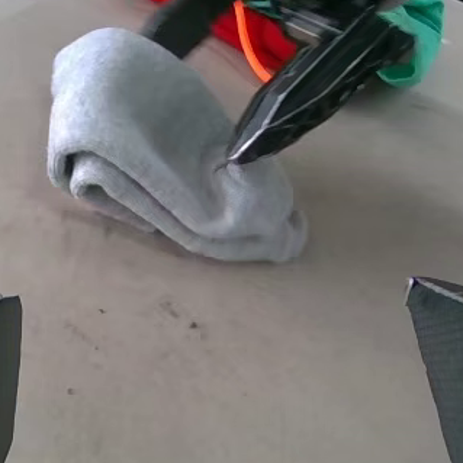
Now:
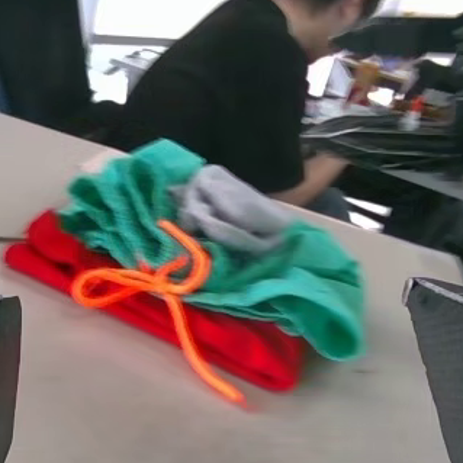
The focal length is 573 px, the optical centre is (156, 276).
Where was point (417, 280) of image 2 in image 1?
on the gripper
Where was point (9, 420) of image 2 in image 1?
on the gripper
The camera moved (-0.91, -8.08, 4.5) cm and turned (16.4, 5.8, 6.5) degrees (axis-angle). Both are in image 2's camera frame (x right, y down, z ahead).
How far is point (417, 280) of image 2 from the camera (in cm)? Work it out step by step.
In image 1: it moves with the camera, so can't triangulate
Depth ≈ 10.1 cm
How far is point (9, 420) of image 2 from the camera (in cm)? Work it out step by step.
In image 1: it moves with the camera, so can't triangulate
Depth ≈ 9.2 cm
